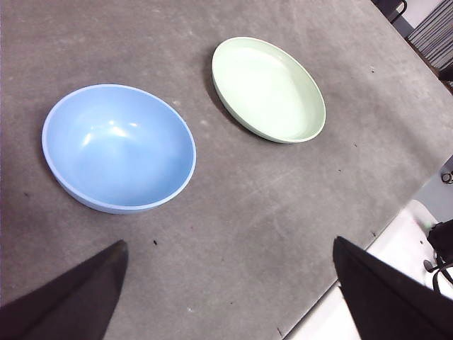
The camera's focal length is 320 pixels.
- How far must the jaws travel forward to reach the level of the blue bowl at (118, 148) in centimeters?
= 22.6
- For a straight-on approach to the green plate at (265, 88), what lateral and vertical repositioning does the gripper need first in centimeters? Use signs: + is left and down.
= [-5.3, -1.4]
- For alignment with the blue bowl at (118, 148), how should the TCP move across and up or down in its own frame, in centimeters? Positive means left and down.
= [12.2, 2.8]
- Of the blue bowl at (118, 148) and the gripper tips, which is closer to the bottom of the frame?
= the gripper tips
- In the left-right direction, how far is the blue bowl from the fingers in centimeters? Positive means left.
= 12.2
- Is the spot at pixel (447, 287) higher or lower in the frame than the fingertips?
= lower
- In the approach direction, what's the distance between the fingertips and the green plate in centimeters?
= 43.0
